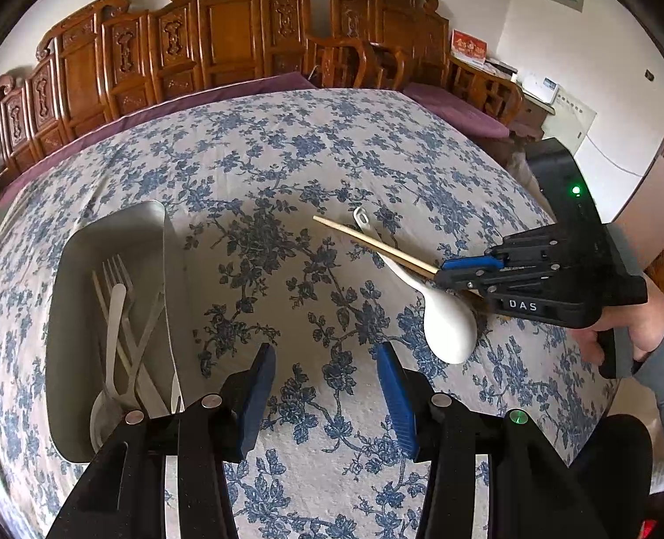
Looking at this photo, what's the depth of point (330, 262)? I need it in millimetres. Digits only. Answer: 245
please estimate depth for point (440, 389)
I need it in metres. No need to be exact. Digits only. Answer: 0.18
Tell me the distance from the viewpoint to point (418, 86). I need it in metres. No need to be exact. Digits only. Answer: 1.04
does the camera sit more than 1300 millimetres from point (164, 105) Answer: No.
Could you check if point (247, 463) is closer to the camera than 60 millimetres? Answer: No.
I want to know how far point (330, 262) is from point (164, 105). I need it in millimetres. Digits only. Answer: 1056
